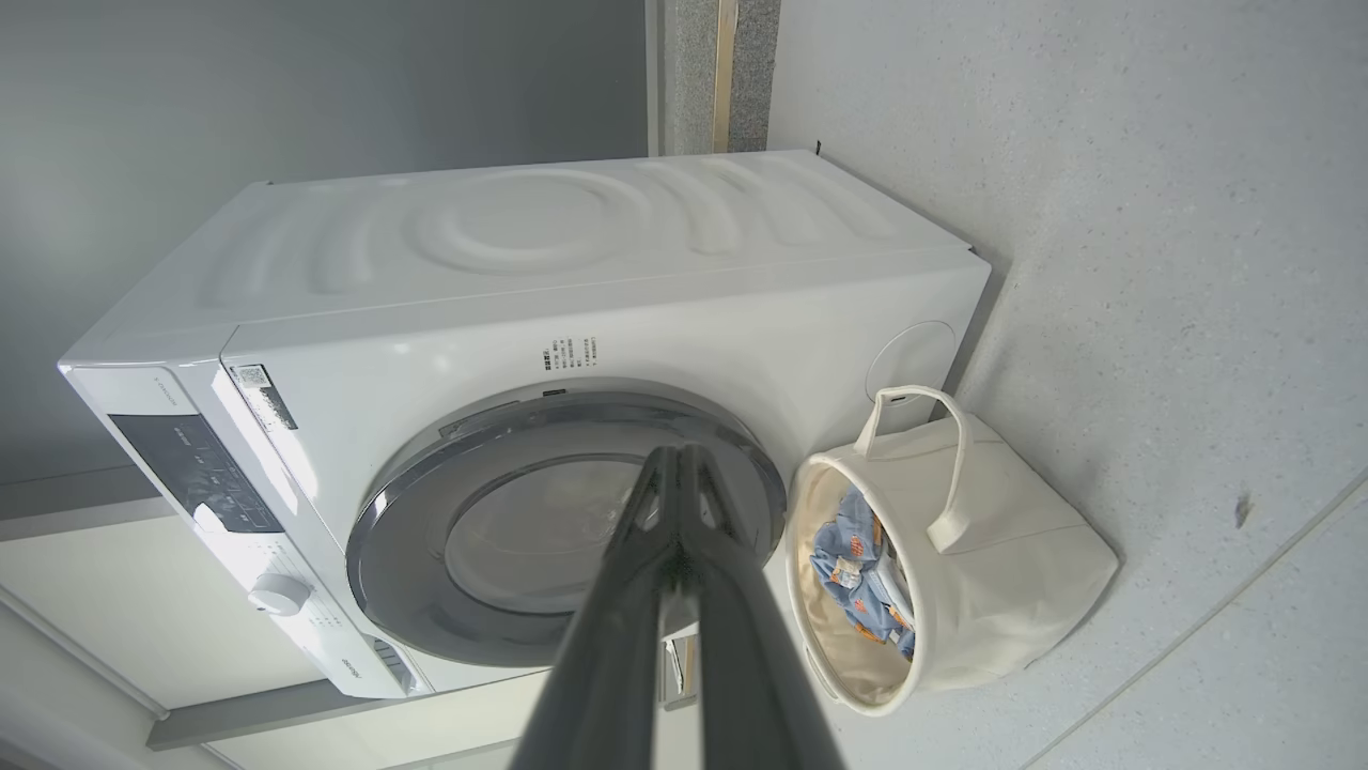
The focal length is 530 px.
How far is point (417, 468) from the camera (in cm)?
41.7
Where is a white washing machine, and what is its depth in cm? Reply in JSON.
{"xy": [391, 378], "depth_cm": 39.4}
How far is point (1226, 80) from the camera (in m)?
0.28
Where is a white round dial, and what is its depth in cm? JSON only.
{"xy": [278, 595], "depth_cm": 52.1}
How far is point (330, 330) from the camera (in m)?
0.38
